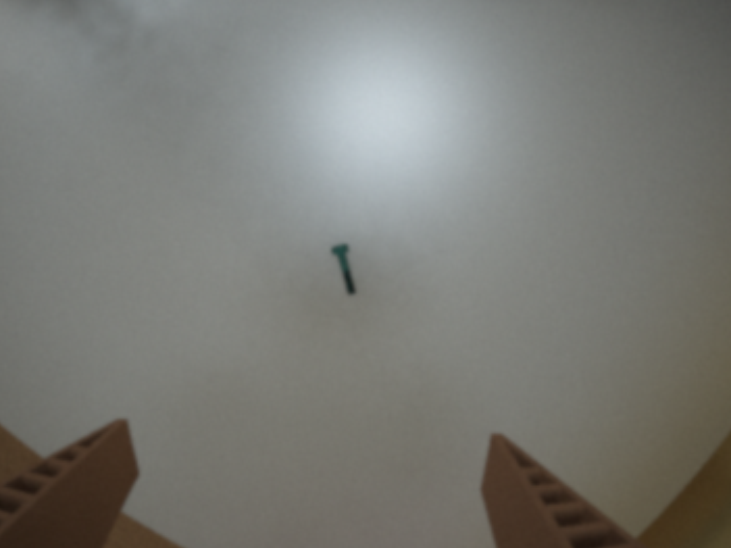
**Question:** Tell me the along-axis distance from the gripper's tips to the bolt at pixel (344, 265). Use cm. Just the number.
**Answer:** 21

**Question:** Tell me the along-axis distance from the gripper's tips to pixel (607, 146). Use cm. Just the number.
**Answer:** 22

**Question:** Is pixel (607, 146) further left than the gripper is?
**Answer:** no

